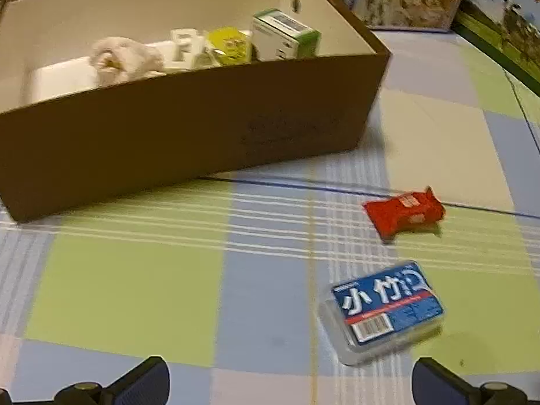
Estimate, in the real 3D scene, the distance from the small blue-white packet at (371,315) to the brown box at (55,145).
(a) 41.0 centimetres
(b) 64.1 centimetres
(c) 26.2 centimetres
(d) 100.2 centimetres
(c)
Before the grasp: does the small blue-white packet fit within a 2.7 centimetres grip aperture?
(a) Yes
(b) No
(b)
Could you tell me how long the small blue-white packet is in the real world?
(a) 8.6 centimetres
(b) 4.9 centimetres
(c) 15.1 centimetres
(a)
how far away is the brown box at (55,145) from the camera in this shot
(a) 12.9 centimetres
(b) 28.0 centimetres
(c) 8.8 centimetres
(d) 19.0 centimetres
(b)
